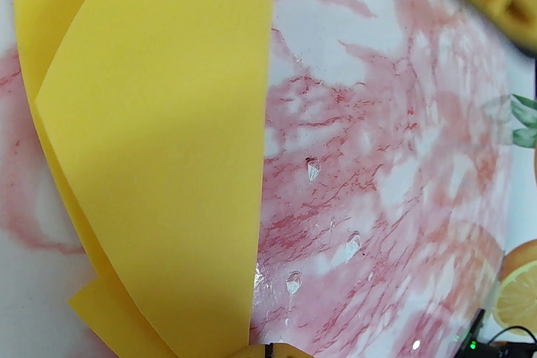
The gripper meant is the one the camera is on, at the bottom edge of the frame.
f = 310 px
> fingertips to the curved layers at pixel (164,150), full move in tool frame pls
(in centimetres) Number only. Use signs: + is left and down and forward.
1.6, -6.4, 0.1
